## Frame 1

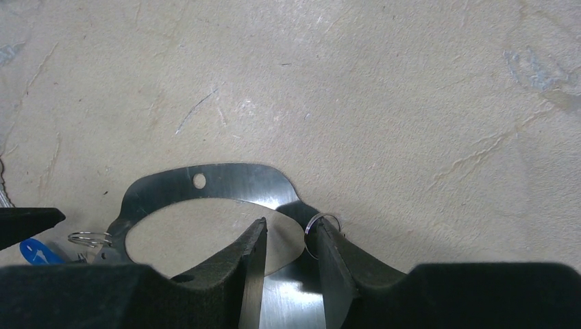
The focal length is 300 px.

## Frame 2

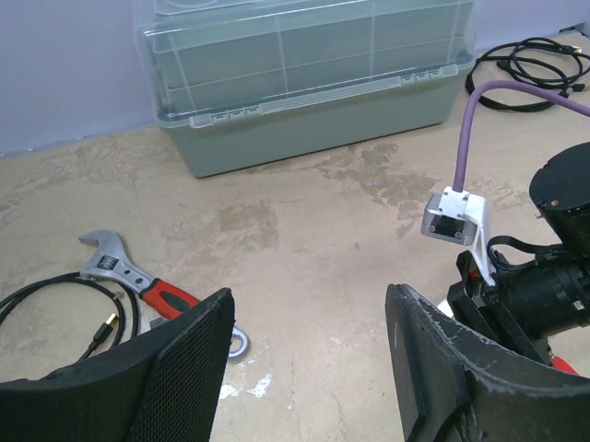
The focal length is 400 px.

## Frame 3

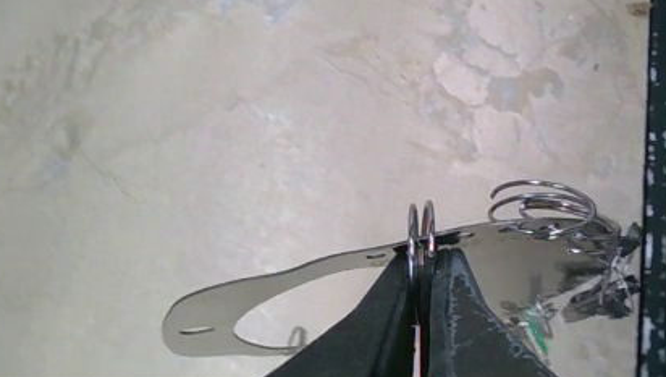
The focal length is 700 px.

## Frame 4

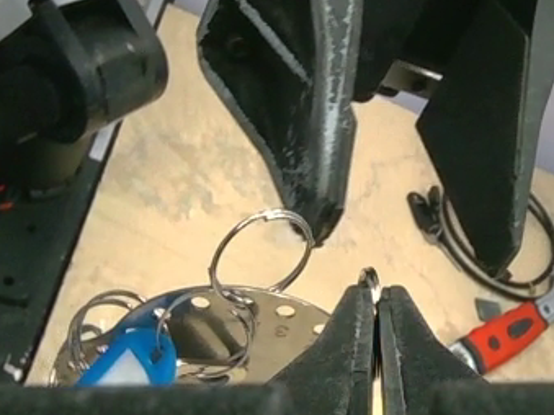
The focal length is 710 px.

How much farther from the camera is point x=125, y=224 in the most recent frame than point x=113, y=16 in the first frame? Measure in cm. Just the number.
34.4
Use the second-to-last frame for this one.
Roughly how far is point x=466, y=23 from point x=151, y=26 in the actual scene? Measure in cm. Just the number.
21.4
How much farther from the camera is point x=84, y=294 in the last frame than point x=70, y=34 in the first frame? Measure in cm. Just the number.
29.3
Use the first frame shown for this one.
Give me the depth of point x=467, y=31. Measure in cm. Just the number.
13.6
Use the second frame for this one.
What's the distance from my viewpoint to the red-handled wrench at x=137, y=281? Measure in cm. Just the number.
46.7
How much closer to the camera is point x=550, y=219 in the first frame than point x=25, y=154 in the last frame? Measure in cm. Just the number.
32.1
